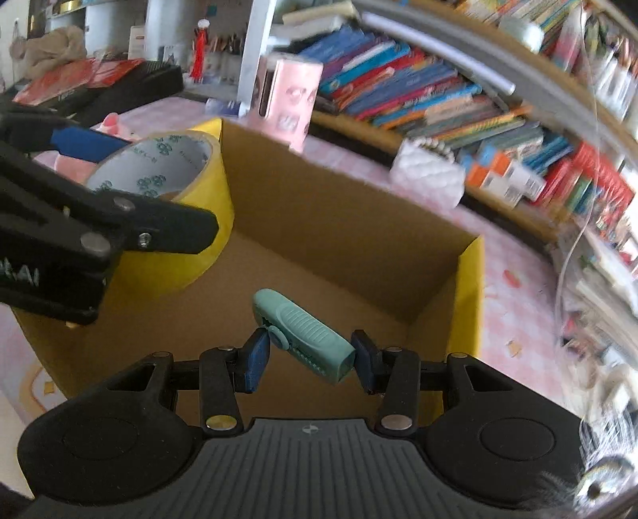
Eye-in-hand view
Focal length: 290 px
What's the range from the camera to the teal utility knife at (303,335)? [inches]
The picture puts the teal utility knife at (303,335) at a depth of 5.1 inches.

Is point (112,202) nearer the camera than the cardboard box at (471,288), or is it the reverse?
Of point (112,202) and the cardboard box at (471,288), the camera is closer to point (112,202).

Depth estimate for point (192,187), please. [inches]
Judging by eye, point (192,187) is 4.4 inches from the camera.

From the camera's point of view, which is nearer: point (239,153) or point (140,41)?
Comparing how far point (239,153) and point (140,41) are from the camera, the nearer is point (239,153).

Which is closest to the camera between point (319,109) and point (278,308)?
Depth-wise, of point (319,109) and point (278,308), the nearer is point (278,308).

